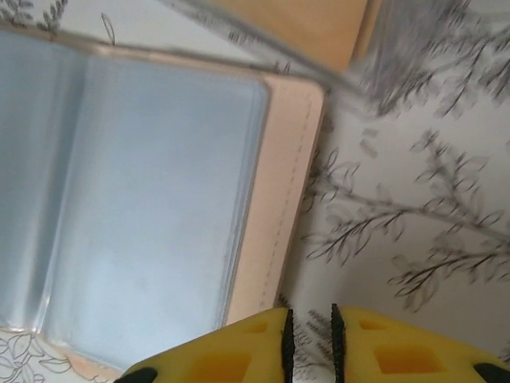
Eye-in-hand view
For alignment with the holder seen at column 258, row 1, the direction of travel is left.
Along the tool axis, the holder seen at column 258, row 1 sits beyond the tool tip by 0.036 m.
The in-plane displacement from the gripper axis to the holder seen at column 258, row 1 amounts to 0.014 m left and 0.073 m up.
